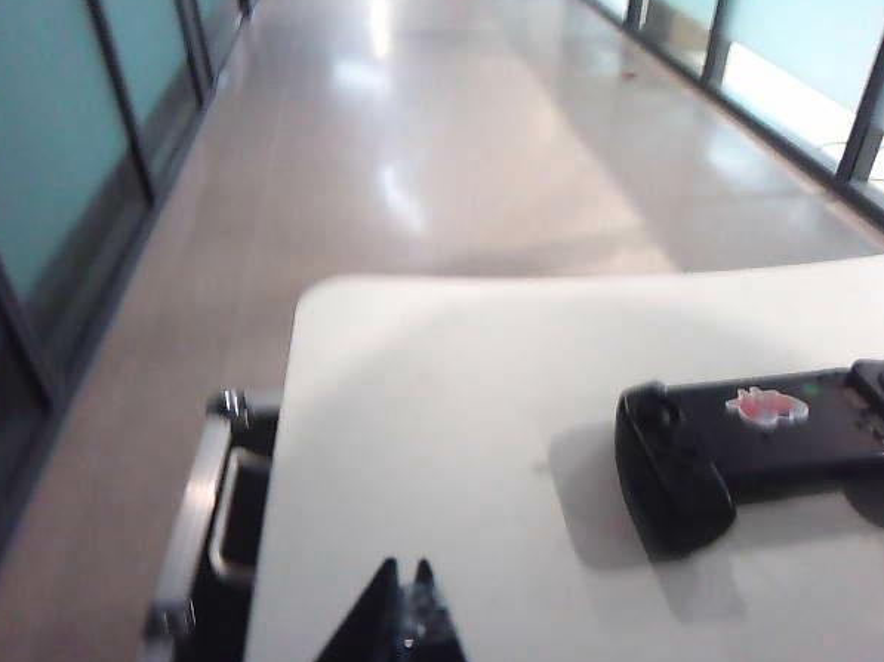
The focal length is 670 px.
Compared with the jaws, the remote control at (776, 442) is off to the right.
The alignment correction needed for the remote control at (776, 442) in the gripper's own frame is 7.7 inches to the right and 7.5 inches down.
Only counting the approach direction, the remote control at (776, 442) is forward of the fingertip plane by 10.4 inches.
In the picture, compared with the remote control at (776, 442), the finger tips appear lower.
